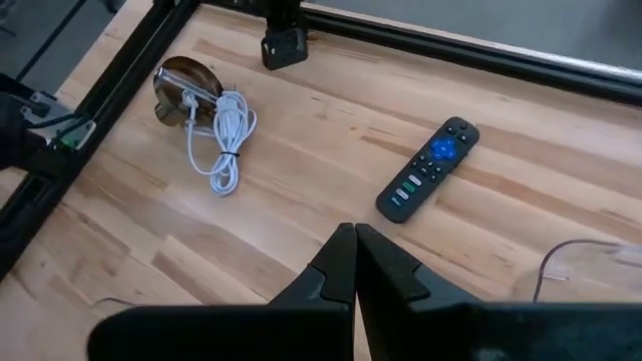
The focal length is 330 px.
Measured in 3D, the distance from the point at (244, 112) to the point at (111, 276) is 286 millimeters.
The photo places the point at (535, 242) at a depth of 324 millimeters.
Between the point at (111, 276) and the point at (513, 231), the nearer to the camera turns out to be the point at (513, 231).
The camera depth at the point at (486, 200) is 350 millimeters.
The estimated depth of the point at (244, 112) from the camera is 442 millimeters.
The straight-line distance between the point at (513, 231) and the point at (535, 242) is 22 millimeters.
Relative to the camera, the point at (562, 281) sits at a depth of 307 millimeters.
